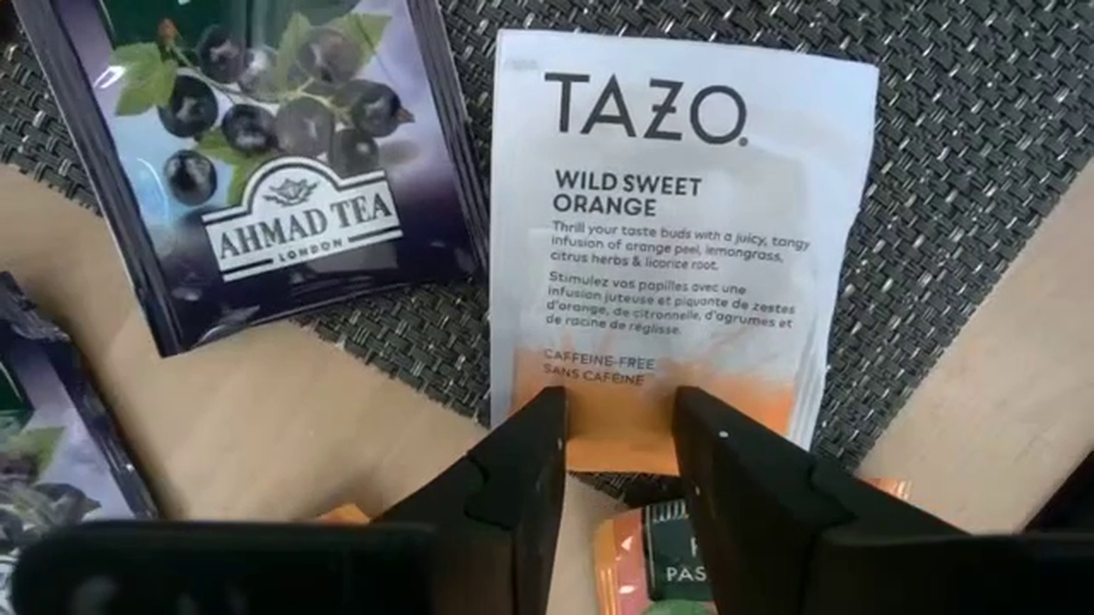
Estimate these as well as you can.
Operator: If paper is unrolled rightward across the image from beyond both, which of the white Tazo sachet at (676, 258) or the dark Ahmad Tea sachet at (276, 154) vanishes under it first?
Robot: The dark Ahmad Tea sachet
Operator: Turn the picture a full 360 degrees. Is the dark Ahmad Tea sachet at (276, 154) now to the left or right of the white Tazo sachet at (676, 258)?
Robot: Left
